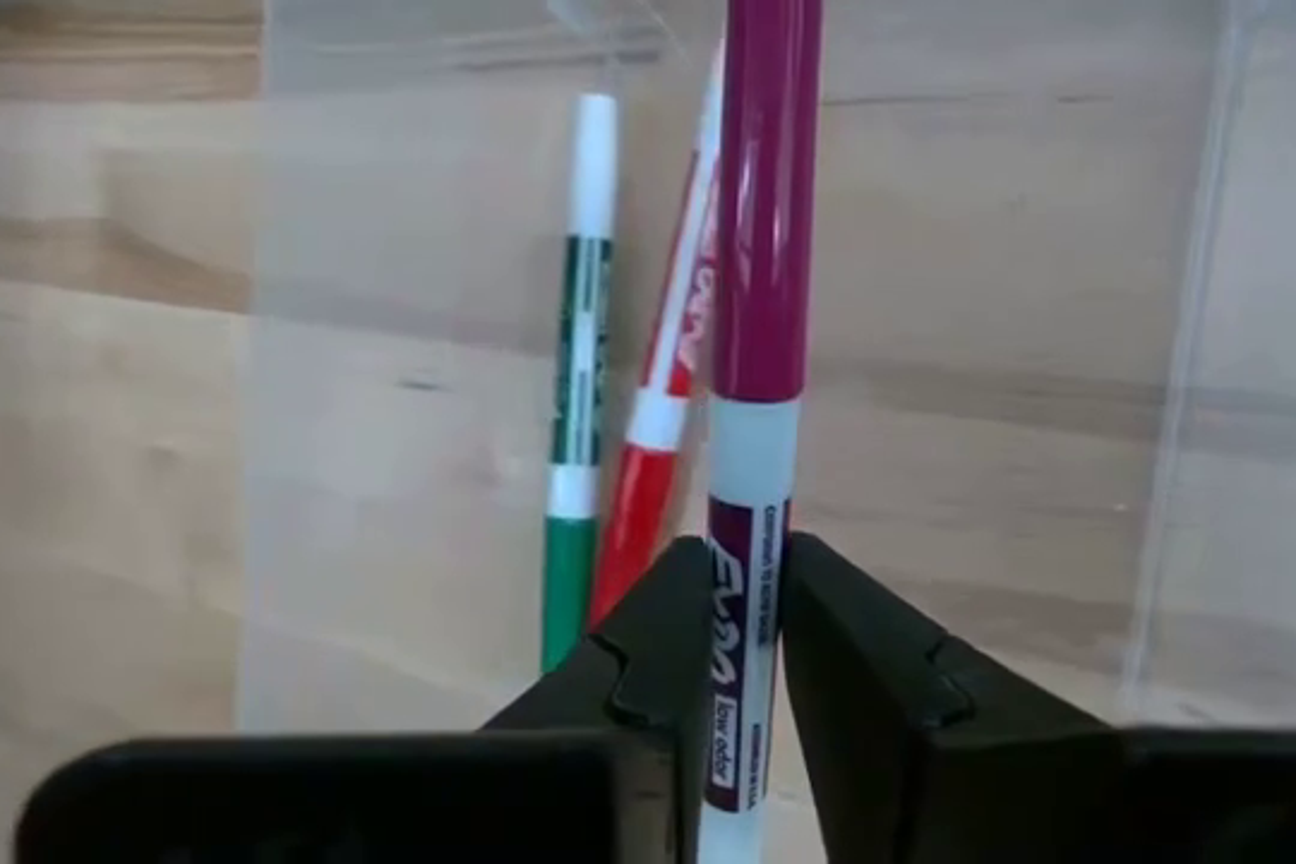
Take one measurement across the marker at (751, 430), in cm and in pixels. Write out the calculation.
Physical span ≈ 1.0 cm
Edges: (710, 429), (794, 433)
Span in pixels = sqrt((794 - 710)^2 + (433 - 429)^2) = 84 px
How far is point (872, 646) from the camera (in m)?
0.071
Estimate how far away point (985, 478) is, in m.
0.149
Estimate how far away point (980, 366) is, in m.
0.148
